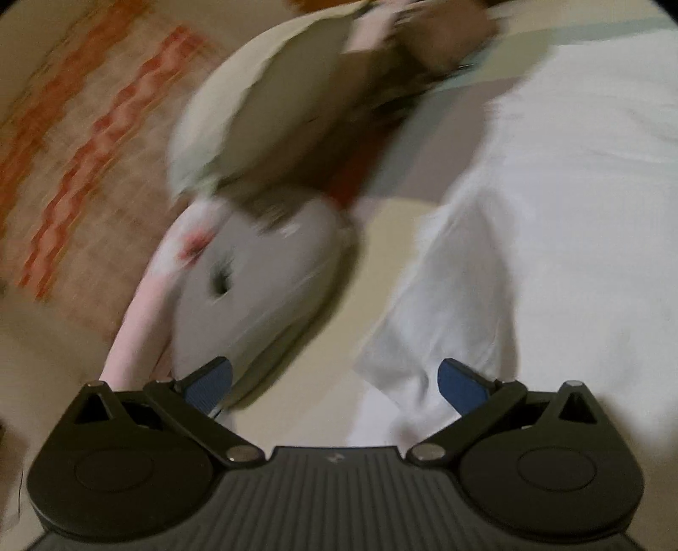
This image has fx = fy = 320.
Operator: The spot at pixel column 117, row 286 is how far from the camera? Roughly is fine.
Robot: It's about 188cm away.
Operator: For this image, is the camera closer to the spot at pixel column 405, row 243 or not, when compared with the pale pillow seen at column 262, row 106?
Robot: Yes
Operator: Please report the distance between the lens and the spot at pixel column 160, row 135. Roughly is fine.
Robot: It's about 173cm away.
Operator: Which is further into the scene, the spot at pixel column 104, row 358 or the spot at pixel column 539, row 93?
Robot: The spot at pixel column 104, row 358, by depth.
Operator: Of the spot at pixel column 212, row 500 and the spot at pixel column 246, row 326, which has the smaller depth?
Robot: It looks like the spot at pixel column 212, row 500 is nearer.
